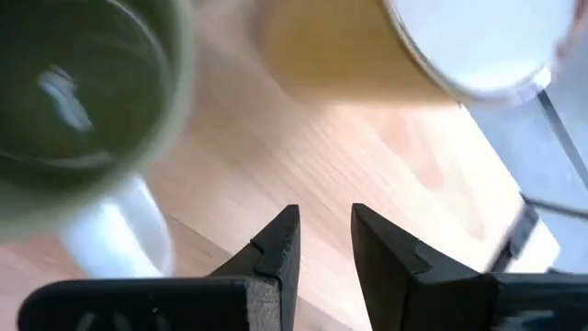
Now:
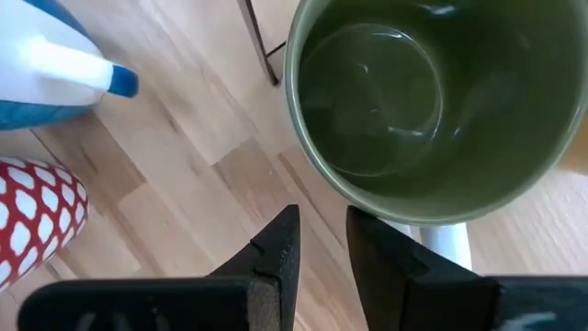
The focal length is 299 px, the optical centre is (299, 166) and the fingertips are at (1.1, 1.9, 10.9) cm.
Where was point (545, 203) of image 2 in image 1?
[320, 138]
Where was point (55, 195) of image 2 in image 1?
out of view
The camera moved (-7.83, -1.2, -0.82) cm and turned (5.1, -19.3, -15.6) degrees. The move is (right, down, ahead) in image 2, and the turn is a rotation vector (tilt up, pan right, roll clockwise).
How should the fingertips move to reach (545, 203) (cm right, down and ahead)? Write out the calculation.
In image 1: (320, 138)
Lens distortion: small
Without the rotation = (320, 138) rotated by (-5.1, 19.3, 15.6) degrees = (430, 185)
Disparity in x = 430 - 545 = -115 px
Pixels from centre = 430 - 299 = 131 px
Depth = (focal length * move right - pixels from centre * move ahead) / disparity = (299 * (-7.83) - 131 * (-0.82)) / (-115) = (-2341.17 - (-107.42)) / (-115) = -2233.75 / (-115) = 19.4 cm
Right of the camera: about 16.2 cm
Down from the camera: about 2.4 cm
Offset = (right, down, depth) - fingertips = (16.2, 2.4, 19.4) - (1.1, 1.9, 10.9) = (15.1, 0.5, 8.5) cm
Would the fingertips close on that exact spot? no
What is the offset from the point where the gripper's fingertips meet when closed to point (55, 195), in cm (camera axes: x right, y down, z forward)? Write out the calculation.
In image 1: out of view, so can't triangulate
Depth by eye: about 18.0 cm
Right of the camera: about -14.9 cm
Down from the camera: about 1.7 cm
Offset = (right, down, depth) - fingertips = (-14.9, 1.7, 18.0) - (1.1, 1.9, 10.9) = (-16.0, -0.2, 7.1) cm
Would the fingertips close on that exact spot? no
